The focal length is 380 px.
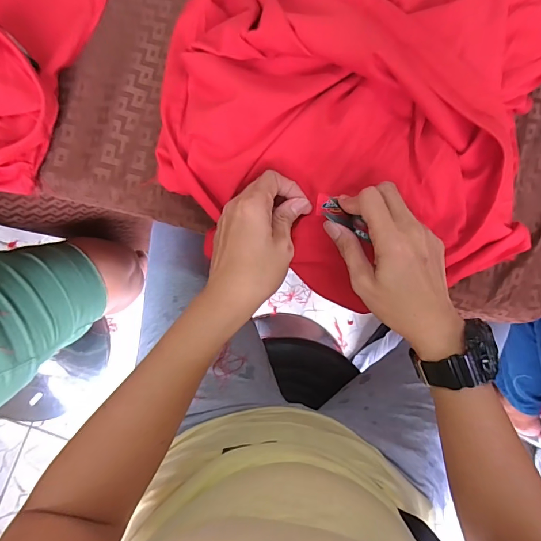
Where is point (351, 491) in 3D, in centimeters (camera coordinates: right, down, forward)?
(7.9, 20.9, 35.0)

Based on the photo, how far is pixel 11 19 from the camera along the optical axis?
0.430m

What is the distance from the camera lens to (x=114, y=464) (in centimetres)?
30.5

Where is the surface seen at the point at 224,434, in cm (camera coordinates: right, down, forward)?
(-5.0, 18.5, 42.9)

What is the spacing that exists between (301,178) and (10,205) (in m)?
0.470

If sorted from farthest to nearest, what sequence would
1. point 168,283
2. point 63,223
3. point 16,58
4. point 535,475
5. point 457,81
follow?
point 63,223 > point 168,283 > point 16,58 > point 457,81 > point 535,475

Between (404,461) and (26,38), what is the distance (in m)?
0.636

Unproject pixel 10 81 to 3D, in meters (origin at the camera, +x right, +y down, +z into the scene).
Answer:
(-0.251, -0.183, 0.396)

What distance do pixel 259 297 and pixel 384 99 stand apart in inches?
8.60

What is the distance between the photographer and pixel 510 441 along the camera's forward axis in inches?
11.49

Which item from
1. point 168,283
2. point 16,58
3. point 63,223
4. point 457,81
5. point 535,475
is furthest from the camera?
point 63,223

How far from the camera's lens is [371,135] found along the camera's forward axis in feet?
1.146

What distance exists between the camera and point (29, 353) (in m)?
0.567

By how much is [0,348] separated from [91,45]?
0.397 m

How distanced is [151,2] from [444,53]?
31.6 cm

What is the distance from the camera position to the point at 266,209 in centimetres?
31.4

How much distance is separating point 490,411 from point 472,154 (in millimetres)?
230

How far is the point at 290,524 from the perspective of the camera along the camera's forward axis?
29.9 centimetres

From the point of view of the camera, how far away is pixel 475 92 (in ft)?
1.100

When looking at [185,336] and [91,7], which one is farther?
[91,7]

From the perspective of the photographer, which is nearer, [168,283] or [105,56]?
[105,56]

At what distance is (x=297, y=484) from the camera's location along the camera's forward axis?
0.339m

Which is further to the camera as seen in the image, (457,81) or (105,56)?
(105,56)
